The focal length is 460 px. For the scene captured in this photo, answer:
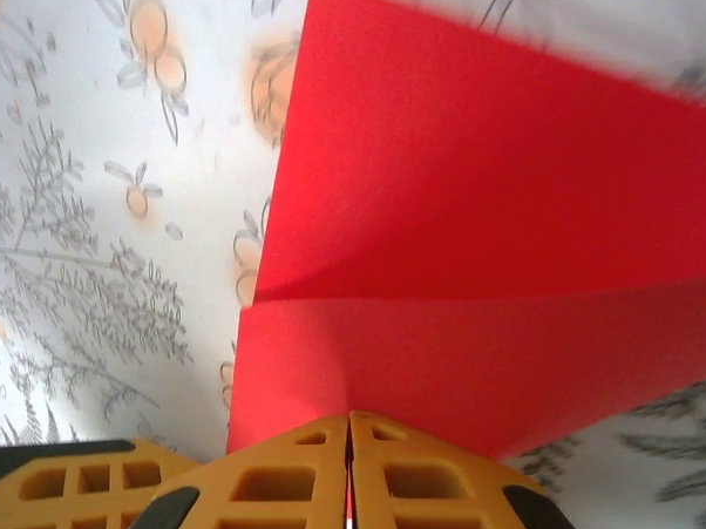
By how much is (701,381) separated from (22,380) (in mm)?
253

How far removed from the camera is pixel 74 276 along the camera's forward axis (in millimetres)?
150

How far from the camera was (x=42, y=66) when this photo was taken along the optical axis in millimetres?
122

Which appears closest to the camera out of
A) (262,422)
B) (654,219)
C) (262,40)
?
(654,219)

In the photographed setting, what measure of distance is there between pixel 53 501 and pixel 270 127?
0.108m

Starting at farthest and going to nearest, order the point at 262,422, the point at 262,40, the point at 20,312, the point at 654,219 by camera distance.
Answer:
the point at 20,312 → the point at 262,422 → the point at 262,40 → the point at 654,219

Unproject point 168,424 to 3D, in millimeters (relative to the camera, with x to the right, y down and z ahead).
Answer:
(-60, 52, 149)

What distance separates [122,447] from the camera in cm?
13.7

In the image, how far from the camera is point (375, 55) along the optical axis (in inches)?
2.73

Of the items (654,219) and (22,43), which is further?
(22,43)

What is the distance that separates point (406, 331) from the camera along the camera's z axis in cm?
7.7

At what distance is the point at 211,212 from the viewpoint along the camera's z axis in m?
0.105

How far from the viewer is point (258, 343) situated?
0.329 feet

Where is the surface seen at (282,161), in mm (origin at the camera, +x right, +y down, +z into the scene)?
(-13, -19, 86)

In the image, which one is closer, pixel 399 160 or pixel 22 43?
pixel 399 160

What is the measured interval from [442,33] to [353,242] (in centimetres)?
3.5

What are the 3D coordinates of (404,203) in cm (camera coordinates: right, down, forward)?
(0.8, -1.0, 7.4)

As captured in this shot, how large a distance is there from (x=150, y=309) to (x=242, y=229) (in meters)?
0.050

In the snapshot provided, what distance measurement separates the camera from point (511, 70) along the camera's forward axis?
0.201 feet

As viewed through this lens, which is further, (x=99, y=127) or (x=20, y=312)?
(x=20, y=312)

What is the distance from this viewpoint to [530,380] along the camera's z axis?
68mm

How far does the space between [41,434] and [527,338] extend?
0.812ft
